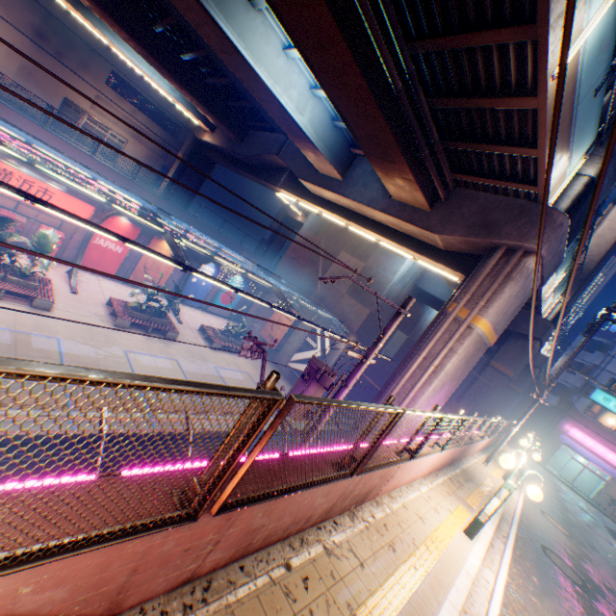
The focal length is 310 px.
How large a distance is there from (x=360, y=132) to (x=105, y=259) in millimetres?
20080

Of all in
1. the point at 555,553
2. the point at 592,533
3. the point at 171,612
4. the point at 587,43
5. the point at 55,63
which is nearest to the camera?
the point at 171,612

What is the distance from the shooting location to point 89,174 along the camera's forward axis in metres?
13.8

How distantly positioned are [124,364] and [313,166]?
14.6 meters

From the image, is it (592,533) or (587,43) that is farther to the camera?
(592,533)

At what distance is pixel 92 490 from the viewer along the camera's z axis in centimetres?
214

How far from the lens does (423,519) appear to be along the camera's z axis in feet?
22.3

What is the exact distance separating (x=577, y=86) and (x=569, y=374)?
3710 centimetres

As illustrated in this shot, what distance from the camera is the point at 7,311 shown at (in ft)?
44.7

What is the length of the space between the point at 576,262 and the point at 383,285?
70.9ft

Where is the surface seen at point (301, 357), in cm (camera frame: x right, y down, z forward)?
(-53, 418, 2595)

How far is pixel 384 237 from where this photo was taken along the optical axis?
15289mm

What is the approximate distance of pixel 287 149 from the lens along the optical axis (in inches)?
776

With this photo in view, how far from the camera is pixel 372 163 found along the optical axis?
12000 mm

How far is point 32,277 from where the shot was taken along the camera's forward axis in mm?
15500

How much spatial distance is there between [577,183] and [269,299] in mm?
25104

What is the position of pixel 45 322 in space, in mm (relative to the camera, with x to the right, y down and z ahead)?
(-12341, 702, 14492)

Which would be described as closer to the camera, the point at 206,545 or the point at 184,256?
the point at 206,545

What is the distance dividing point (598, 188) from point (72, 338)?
18.4 m

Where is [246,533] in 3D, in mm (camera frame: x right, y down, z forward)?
(-632, 2333, 3184)

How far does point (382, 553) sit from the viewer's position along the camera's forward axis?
498 centimetres

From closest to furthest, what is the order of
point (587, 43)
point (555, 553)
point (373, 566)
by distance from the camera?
1. point (373, 566)
2. point (587, 43)
3. point (555, 553)

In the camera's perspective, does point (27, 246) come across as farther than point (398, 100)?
Yes
